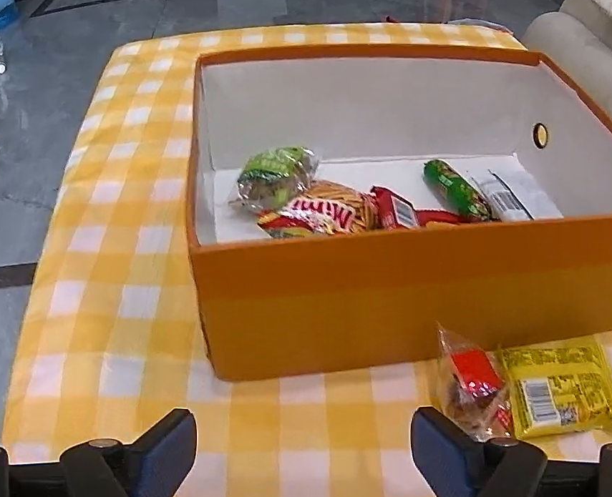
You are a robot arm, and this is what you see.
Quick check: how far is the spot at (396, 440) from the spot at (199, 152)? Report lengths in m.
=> About 0.20 m.
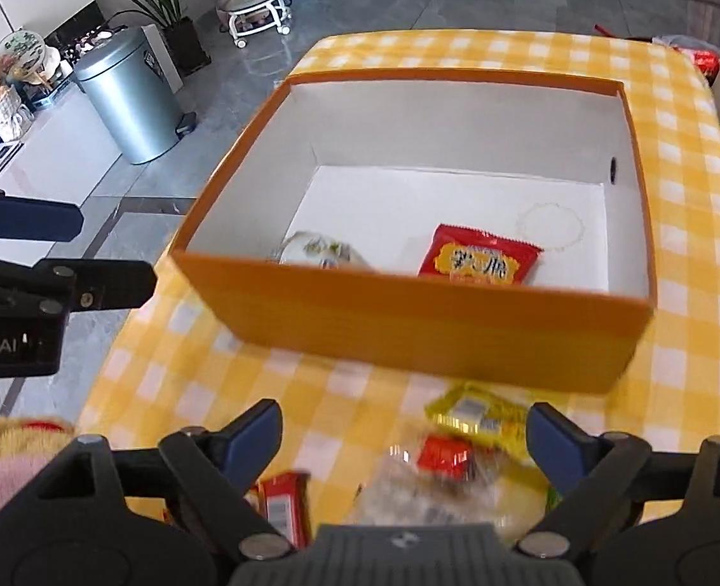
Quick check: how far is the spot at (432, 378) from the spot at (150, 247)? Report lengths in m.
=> About 1.01 m.
